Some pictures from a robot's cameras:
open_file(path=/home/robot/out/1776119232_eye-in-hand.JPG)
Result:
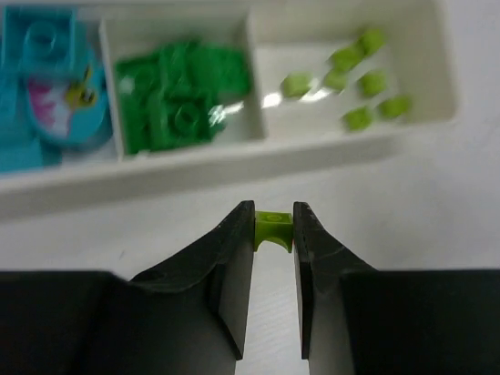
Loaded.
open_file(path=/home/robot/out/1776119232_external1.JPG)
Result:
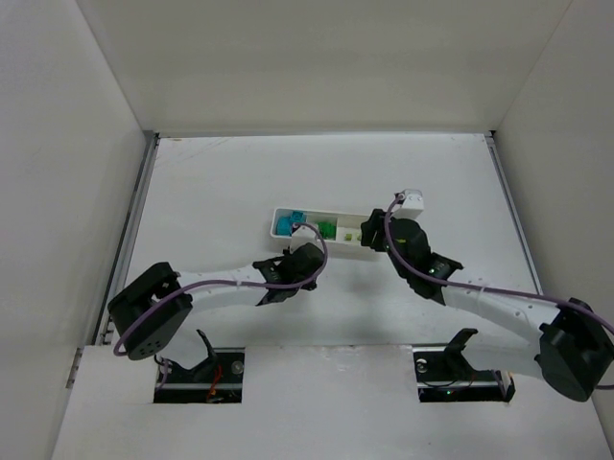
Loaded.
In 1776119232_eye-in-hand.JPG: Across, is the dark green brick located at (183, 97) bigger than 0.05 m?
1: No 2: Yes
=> 1: No
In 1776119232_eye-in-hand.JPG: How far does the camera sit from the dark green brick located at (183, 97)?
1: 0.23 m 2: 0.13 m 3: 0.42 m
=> 1: 0.23 m
